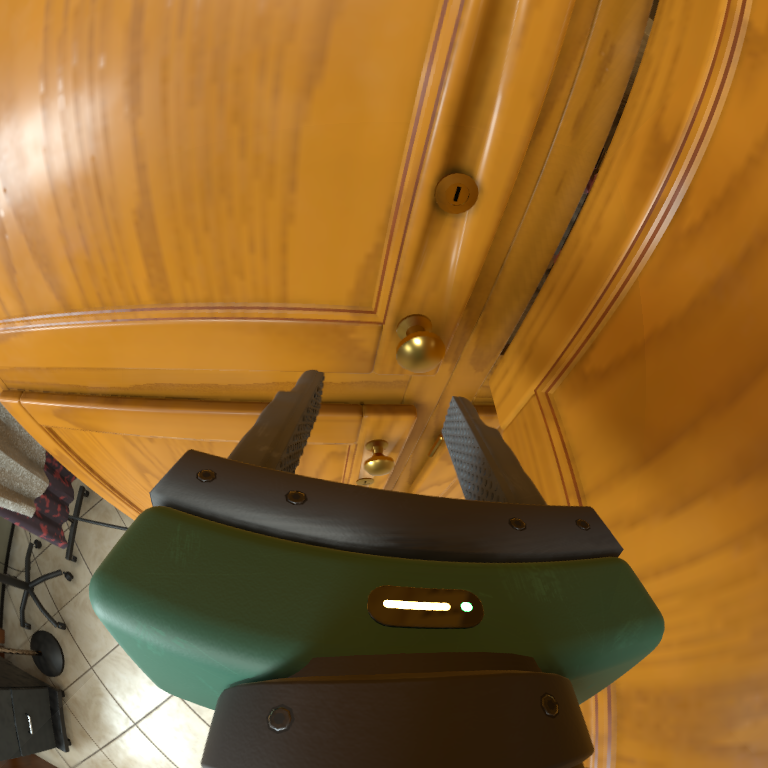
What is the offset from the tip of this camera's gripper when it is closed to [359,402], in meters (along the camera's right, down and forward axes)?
(-0.026, 0.008, 0.152)

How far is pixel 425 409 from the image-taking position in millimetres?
361

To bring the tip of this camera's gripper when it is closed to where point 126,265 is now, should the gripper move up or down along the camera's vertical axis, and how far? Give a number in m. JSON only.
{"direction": "up", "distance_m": 0.091}

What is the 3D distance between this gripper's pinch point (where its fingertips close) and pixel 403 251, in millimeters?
92

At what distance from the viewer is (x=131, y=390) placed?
0.919 feet

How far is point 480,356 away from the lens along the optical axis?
0.989 ft

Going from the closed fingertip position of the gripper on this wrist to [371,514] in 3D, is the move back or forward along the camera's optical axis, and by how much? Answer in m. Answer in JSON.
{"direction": "back", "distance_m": 0.120}

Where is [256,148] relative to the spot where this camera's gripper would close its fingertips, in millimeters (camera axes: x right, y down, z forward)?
(-67, -133, -52)

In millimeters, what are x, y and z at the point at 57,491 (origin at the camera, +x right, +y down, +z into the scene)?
(-1172, 386, 740)

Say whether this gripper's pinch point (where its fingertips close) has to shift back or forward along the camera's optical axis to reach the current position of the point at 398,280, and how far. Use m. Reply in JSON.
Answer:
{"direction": "forward", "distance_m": 0.020}

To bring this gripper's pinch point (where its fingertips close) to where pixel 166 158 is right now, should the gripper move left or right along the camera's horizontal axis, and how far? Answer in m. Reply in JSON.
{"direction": "left", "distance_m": 0.119}

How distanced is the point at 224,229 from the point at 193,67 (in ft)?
0.33

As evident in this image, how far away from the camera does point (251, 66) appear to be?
0.321 ft

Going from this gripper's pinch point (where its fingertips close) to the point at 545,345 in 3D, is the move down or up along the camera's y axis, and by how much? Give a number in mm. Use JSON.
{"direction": "up", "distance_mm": 37}

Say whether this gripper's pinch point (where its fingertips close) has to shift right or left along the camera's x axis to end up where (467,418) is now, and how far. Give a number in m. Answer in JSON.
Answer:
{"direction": "right", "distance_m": 0.039}

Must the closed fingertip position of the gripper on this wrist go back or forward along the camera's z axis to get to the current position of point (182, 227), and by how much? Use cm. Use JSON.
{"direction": "back", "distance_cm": 2.6}

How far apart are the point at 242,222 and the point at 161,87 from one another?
9.7 cm

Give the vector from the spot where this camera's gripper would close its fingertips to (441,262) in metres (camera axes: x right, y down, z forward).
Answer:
(0.035, -0.087, 0.011)

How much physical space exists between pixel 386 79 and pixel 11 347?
38.9 cm

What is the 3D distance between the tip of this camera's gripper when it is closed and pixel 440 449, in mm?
245
